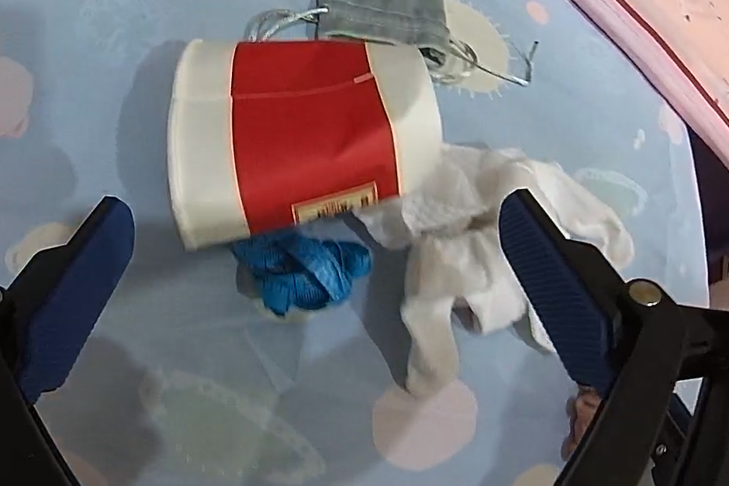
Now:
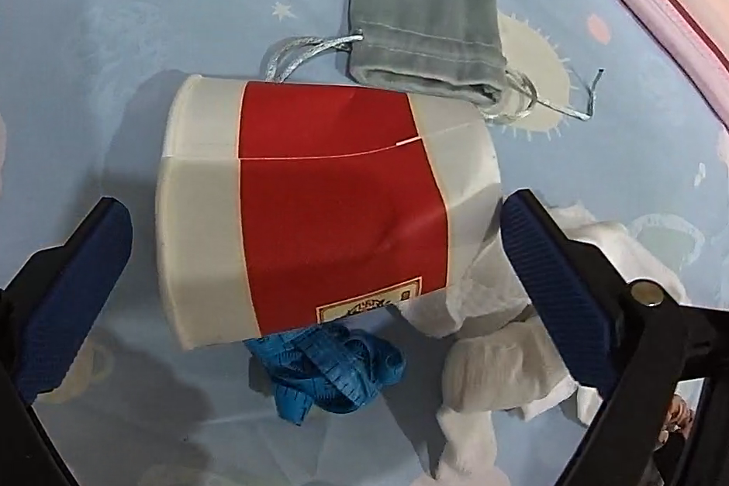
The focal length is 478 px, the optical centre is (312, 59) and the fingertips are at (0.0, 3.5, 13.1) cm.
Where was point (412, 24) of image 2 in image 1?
[369, 1]
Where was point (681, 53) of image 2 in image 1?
[618, 35]
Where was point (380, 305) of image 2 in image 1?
[345, 210]
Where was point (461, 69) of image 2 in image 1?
[410, 36]
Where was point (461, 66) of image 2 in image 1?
[410, 34]
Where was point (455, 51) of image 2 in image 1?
[405, 22]
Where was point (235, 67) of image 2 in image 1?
[225, 32]
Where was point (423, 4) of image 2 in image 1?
out of view
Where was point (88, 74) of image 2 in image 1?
[102, 37]
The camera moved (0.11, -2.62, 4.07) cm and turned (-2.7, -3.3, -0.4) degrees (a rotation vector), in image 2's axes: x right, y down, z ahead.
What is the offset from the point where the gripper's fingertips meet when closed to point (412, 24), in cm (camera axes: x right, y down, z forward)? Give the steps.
Same point in image 1: (369, 1)
Lens distortion: small
With the camera's turn undone = (369, 1) rotated by (2.7, 3.3, 0.4) degrees = (398, -22)
Shift in y = -22 - 24 = -46 px
Pixels from centre = -22 - 59 = -81 px
Depth = (focal length * move down - pixels from centre * move ahead) / shift = (478 * (-2.62) - (-81) * 4.07) / (-46) = (-1252.36 - (-329.67)) / (-46) = -922.69 / (-46) = 20.1 cm
Right of the camera = (x - centre x) * depth / focal length = (412 - 312) * 20.1 / 478 = 4.2 cm
Down from the camera = (y - centre y) * depth / focal length = (24 - 59) * 20.1 / 478 = -1.5 cm
From the fingertips = (right, down, depth) - fingertips = (4.2, -1.5, 20.1) - (0.0, 3.5, 13.1) = (4.2, -5.0, 7.0) cm
Between the fingers? no
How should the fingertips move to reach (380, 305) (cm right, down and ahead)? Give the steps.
Same point in image 1: (345, 210)
Lens distortion: too large to triangulate
Estimated depth: about 10.4 cm
Right of the camera: about 1.6 cm
Down from the camera: about 6.0 cm
From the fingertips = (right, down, depth) - fingertips = (1.6, 6.0, 10.4) - (0.0, 3.5, 13.1) = (1.6, 2.5, -2.7) cm
Between the fingers? maybe
